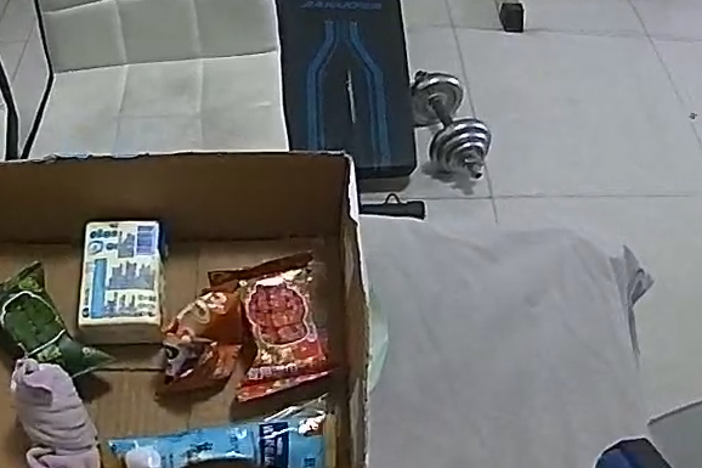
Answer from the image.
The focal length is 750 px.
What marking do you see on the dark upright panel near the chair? It has blue stripes running along it, with some blue lettering at the top.
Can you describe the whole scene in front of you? An open cardboard box holds several colourful packages, including green, red, orange and blue ones, along with a white-and-yellow pack and a rolled pink item. To the right is a surface covered by a plain pale cloth. Behind them are a white padded seat, a dark panel and a metal dumbbell on a tiled floor.
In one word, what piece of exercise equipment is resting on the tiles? Dumbbell
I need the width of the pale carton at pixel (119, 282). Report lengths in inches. 3
